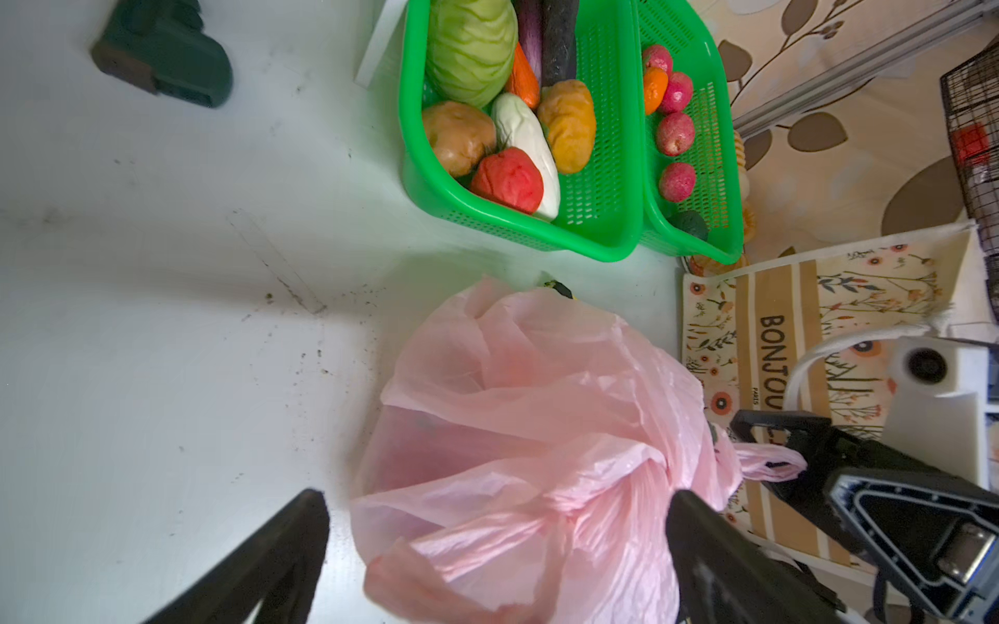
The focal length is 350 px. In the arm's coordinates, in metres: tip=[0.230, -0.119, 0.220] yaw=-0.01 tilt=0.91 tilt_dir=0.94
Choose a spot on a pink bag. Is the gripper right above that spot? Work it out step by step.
Pink bag: at (549, 542)
Spot straight below the gripper: (325, 442)
Offset right in the image ≈ 0.048 m
Offset up in the image ≈ -0.025 m
Image right, in the arm's axes = (cos(yaw), sin(yaw)) = (cos(-0.01), sin(-0.01)) = (1.000, -0.010)
Image up, in the arm's axes = (-sin(yaw), cos(yaw)) = (0.010, 1.000)
Move = offset right * image right + offset up * image up = 0.048 * (1.000, -0.010) + (-0.025) * (0.010, 1.000) = (0.048, -0.025) m
Goal = tip + move = (0.230, -0.119) + (0.048, -0.025) = (0.278, -0.144) m
Length of the move = sqrt(0.048^2 + (-0.025)^2) = 0.054 m
Lined up (within 0.02 m)? 0.054 >= 0.02, so no
